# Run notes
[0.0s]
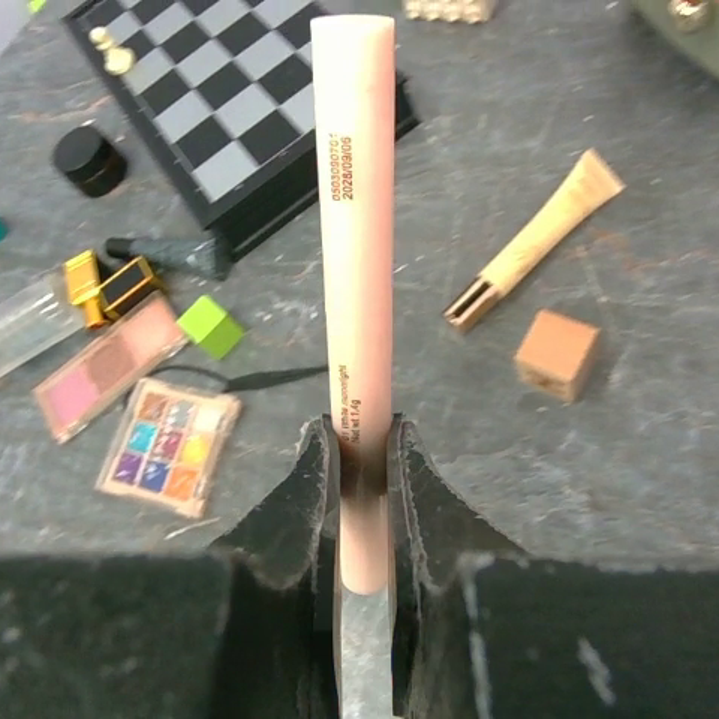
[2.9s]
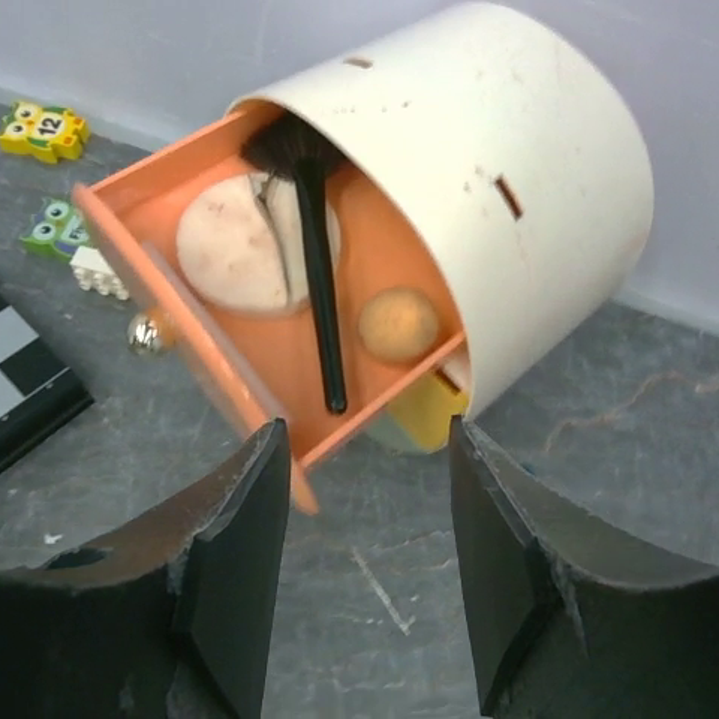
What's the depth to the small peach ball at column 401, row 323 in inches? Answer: 12.2 in
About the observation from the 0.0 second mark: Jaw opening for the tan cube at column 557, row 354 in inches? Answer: 1.4 in
